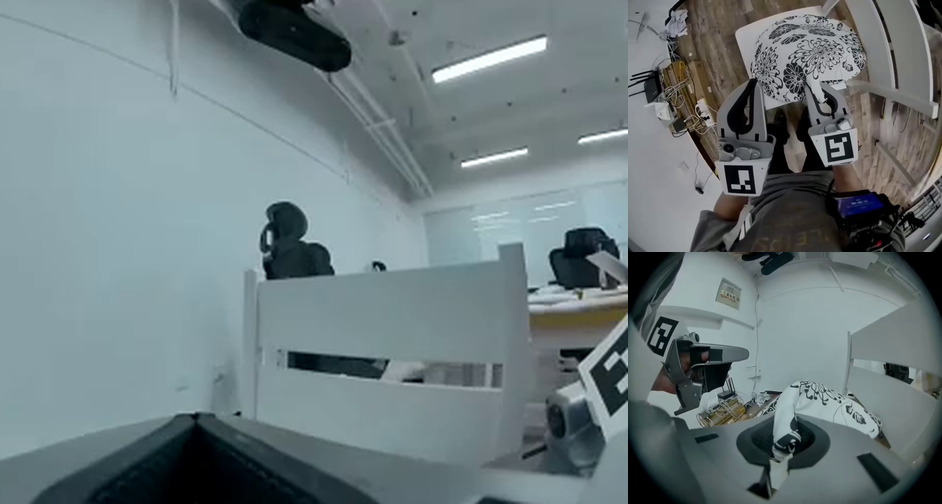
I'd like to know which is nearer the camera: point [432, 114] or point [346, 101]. point [346, 101]
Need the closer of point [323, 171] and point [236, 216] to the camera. point [236, 216]
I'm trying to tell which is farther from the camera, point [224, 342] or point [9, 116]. point [224, 342]
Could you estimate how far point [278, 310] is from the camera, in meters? 0.43
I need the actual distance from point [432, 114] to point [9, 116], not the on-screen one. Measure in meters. 5.73
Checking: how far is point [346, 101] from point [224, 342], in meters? 2.68
